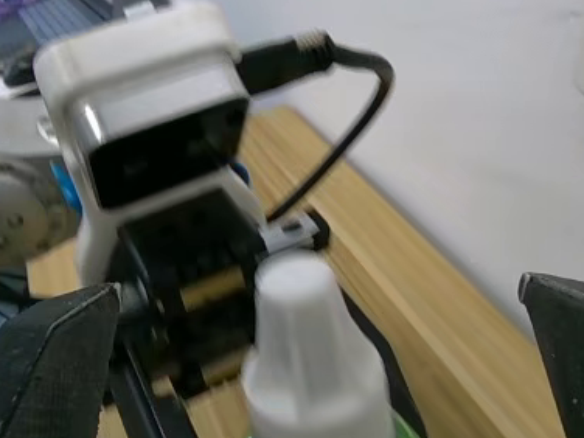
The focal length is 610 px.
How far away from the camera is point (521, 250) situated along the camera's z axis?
372 mm

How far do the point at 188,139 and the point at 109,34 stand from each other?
3.2cm

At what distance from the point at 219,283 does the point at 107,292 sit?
0.076 meters

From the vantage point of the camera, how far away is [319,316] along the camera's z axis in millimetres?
99

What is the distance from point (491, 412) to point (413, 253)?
0.457 feet

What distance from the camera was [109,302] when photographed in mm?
99

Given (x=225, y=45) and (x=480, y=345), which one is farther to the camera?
(x=480, y=345)

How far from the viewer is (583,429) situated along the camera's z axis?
0.280 feet

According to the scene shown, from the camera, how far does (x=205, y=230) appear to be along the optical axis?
0.177m

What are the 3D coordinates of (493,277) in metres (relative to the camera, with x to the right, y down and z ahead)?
(0.137, 0.040, 0.411)

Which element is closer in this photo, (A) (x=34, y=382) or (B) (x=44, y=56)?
(A) (x=34, y=382)

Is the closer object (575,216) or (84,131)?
(84,131)

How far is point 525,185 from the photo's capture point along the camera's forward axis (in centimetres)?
34.4

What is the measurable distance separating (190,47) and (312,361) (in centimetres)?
8.4

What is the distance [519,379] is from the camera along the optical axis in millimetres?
348

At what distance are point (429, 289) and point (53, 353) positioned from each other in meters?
0.362

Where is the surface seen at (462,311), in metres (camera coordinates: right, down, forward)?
(0.111, 0.060, 0.393)

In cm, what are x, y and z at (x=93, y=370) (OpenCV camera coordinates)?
(-3.0, 2.3, 8.9)

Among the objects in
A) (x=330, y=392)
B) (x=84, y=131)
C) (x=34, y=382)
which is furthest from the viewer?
(x=84, y=131)

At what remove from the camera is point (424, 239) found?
17.95 inches

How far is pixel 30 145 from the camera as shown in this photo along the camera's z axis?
9.20 inches

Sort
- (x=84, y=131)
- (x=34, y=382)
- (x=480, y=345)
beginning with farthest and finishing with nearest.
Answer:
1. (x=480, y=345)
2. (x=84, y=131)
3. (x=34, y=382)
